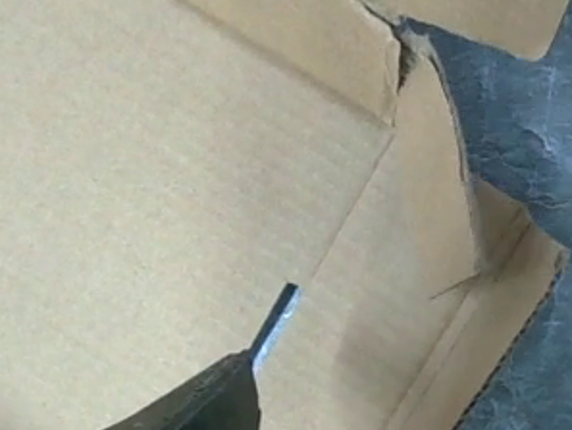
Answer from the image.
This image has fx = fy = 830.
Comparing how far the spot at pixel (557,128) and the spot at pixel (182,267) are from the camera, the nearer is the spot at pixel (557,128).
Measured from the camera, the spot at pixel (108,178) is 19.8 centimeters away.
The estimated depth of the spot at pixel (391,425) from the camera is 17.5 centimeters.
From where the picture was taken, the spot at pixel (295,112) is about 18.3 centimeters away.
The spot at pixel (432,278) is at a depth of 17.0 centimeters.
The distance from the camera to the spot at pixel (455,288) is 16.8 centimeters.
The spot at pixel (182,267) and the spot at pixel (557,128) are 8.7 centimeters apart.
